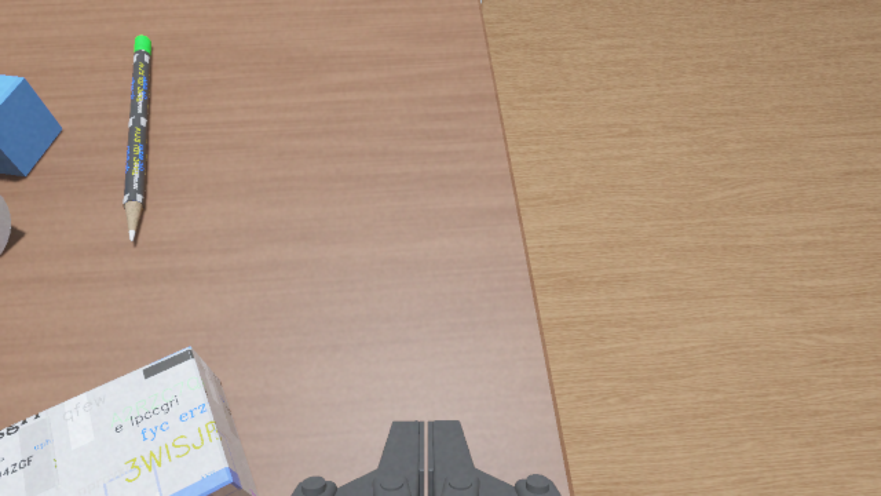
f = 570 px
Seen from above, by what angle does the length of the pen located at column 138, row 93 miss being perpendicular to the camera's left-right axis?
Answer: 14 deg
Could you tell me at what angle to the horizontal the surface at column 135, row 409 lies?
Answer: 0 deg
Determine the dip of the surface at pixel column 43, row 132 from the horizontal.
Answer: 90 deg
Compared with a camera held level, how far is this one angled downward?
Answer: 55 deg
